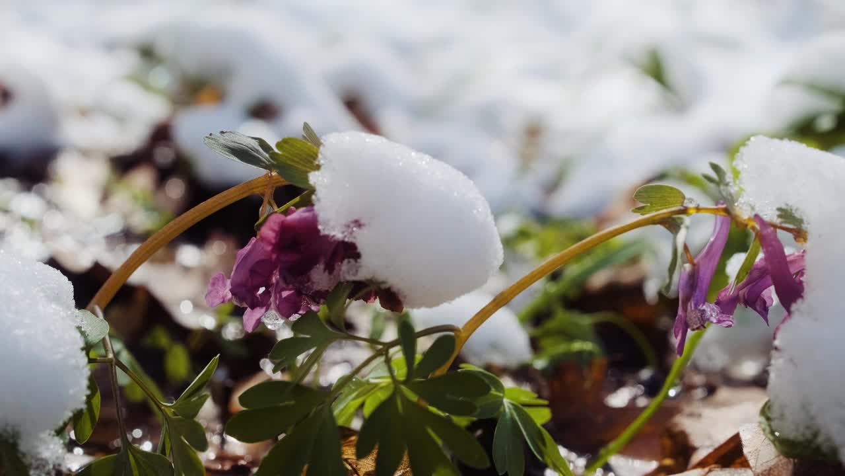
is the snow cap on flower at (x=405, y=219) thinner than 0.06 m across
yes
For this image, determine the depth of the green leaf at (x=268, y=420).
0.220 m
Taking depth into account, what's the distance between the green leaf at (x=268, y=420) and the small green leaflet at (x=268, y=157)?
0.051 m
How far from the purple flower at (x=290, y=270) is the curved flower stem at (x=564, y=260)?
0.058 m
